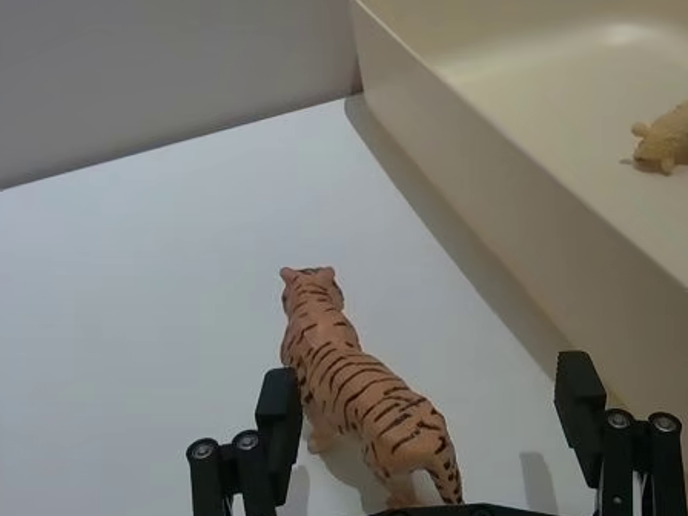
Q: Let me know the depth of the tiger at (361, 409).
A: Roughly 16.3 cm
Q: How much deeper does the white worktop at (91, 297) sit in the image than the box at (581, 226)?
A: Roughly 9.0 cm
Q: Estimate the real-world distance between point (45, 23) and the box at (581, 226).
A: Roughly 26.7 cm
Q: Between the tiger at (361, 409) and point (17, 105), what's the distance?
A: Roughly 25.8 cm
Q: Tell me how far into the scene point (473, 69) sits, measured from the camera.
A: Roughly 38.1 cm
Q: Judging by depth only, is point (429, 358) nearer to the viewer than point (17, 105)?
A: Yes
Q: Would you say point (45, 23) sits under 40 cm away from the camera?
A: Yes
